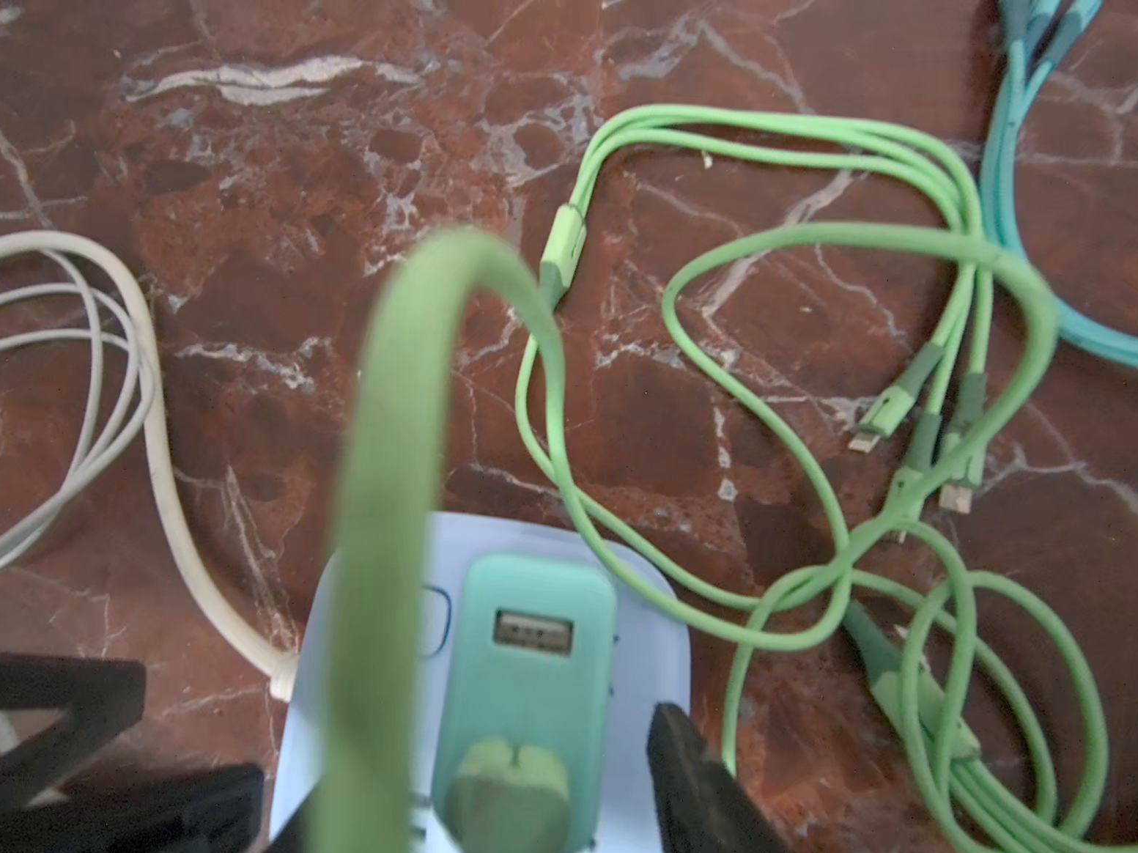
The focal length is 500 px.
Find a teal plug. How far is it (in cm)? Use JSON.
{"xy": [534, 618], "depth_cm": 7.9}
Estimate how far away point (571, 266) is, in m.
0.166
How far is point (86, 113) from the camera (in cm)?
20.7
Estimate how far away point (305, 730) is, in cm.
12.4
